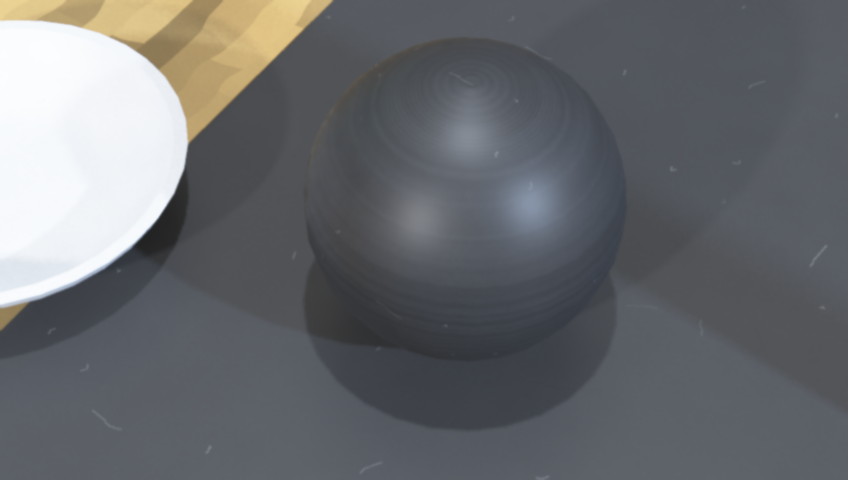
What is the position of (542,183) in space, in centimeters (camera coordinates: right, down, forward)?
(2.2, -1.1, 27.4)

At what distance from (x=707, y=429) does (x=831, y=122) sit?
0.101 m

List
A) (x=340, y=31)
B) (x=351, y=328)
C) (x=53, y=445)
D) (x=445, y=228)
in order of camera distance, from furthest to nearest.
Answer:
1. (x=340, y=31)
2. (x=351, y=328)
3. (x=53, y=445)
4. (x=445, y=228)

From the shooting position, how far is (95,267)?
0.310 metres

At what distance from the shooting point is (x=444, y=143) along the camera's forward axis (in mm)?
273

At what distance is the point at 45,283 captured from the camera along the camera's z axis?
0.307 meters

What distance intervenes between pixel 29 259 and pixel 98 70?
5.4 centimetres

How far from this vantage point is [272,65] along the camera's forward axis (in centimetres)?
37.9

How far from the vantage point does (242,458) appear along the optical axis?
0.302 m

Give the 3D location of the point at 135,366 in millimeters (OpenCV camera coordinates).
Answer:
(-62, 27, 317)

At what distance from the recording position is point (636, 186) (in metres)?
0.354

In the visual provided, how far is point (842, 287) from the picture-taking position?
0.334 meters

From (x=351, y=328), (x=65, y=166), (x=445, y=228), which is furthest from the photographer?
(x=65, y=166)

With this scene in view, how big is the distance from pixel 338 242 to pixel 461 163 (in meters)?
0.031

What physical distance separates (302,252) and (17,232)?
0.213 feet

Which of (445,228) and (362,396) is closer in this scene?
(445,228)

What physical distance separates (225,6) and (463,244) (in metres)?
0.149

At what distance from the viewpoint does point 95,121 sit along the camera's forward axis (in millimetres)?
356

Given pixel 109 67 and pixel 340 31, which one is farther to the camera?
pixel 340 31

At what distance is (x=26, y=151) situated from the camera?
0.351 metres

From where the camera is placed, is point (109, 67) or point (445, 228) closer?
point (445, 228)

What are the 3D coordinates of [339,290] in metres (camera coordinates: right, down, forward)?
(-0.017, 0.010, 0.293)

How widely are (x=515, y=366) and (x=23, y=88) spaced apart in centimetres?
14.1
